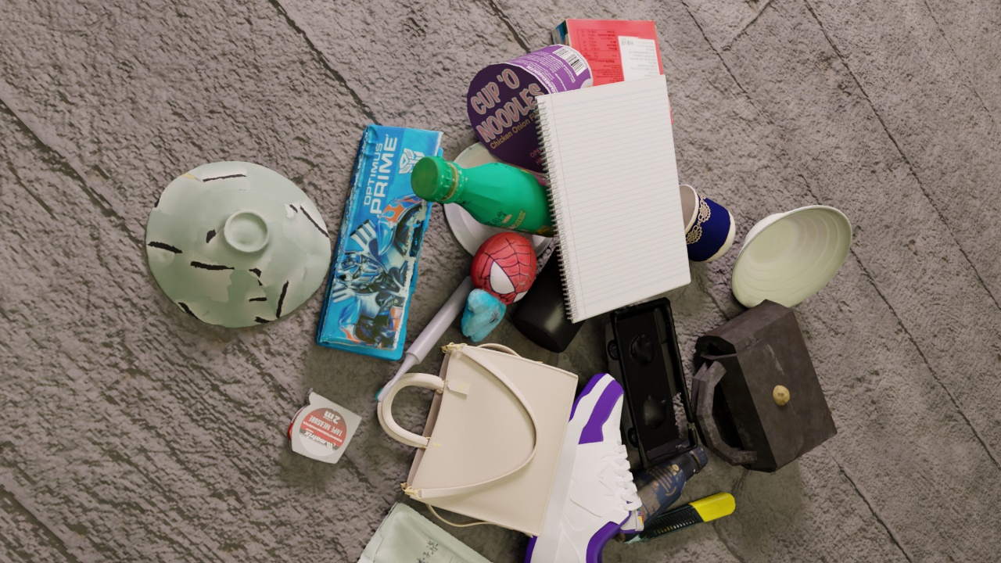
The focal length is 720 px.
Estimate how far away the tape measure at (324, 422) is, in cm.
73.0
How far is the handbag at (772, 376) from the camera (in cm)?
94.1
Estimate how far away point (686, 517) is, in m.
0.91
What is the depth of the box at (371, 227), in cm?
75.0
